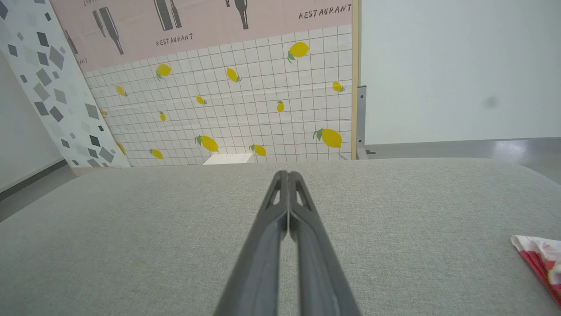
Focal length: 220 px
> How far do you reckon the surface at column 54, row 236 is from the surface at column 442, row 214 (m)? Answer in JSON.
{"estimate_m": 0.583}
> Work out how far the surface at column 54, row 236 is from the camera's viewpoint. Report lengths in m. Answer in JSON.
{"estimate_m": 0.337}
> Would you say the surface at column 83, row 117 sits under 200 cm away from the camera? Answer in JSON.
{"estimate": true}
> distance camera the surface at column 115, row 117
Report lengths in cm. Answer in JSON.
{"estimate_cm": 109.5}
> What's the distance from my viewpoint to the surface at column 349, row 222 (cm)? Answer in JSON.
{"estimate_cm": 27.8}
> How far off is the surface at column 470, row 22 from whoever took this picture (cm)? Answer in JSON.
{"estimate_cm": 76.5}
